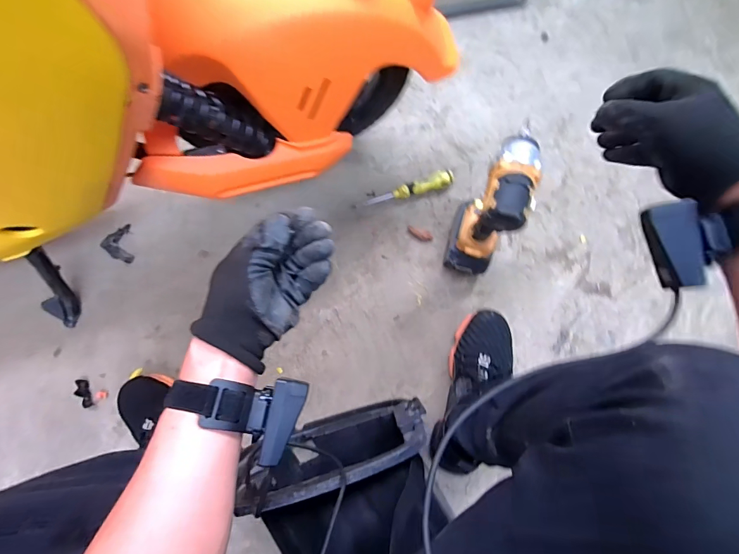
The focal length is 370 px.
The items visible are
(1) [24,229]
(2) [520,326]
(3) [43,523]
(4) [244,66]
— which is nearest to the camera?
(3) [43,523]

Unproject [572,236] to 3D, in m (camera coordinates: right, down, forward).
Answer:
(0.396, -0.080, 0.722)

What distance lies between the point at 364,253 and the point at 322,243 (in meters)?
0.401

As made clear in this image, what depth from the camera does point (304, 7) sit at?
383 mm

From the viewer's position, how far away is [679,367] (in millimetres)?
228

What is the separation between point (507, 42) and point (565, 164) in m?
0.317

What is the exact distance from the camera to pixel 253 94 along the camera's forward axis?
0.431 meters

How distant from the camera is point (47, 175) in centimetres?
42.9

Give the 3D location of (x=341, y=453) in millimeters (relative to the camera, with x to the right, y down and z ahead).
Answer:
(-45, 286, 599)

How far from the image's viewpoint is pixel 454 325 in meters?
0.679

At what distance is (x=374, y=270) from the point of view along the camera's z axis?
71.7cm

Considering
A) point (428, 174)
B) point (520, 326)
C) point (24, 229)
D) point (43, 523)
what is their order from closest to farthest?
point (43, 523)
point (24, 229)
point (520, 326)
point (428, 174)

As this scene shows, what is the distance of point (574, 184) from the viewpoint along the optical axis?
740 mm

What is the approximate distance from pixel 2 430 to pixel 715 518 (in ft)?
3.236

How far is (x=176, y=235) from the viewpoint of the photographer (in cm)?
70.9

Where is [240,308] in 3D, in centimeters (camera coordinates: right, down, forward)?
(-10.4, 2.6, 29.9)

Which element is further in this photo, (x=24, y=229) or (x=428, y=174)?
(x=428, y=174)

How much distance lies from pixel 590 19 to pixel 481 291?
26.87 inches

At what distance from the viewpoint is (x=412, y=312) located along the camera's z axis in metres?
0.695

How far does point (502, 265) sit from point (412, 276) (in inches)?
6.84

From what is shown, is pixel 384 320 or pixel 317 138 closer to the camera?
pixel 317 138

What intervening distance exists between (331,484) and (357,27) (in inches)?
19.98

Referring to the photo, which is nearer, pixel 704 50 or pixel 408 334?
pixel 408 334
